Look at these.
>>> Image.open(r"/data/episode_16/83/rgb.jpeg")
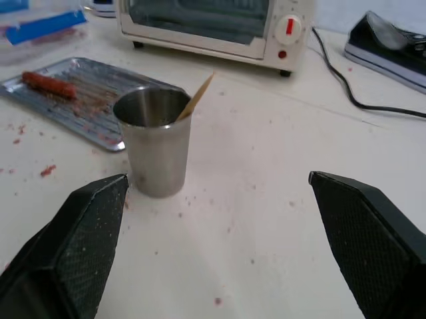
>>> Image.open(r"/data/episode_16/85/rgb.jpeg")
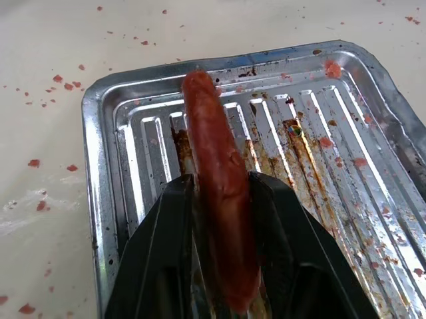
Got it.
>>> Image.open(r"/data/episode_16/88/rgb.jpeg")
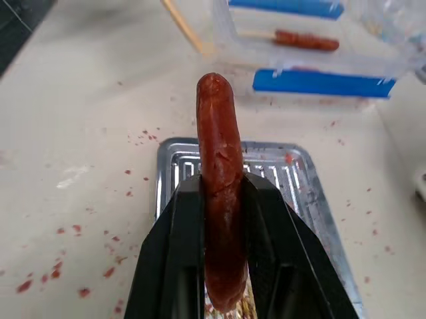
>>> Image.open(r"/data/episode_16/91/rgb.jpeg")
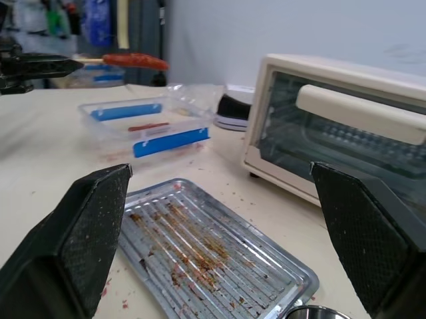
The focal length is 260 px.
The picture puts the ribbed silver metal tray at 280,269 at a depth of 0.269 metres.
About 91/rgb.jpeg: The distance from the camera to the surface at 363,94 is 0.313 metres.
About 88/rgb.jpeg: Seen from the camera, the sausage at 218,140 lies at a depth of 0.089 metres.
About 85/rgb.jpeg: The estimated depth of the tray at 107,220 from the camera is 0.095 metres.
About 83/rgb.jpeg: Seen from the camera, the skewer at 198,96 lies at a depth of 0.208 metres.
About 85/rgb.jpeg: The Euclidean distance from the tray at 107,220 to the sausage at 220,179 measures 0.044 metres.
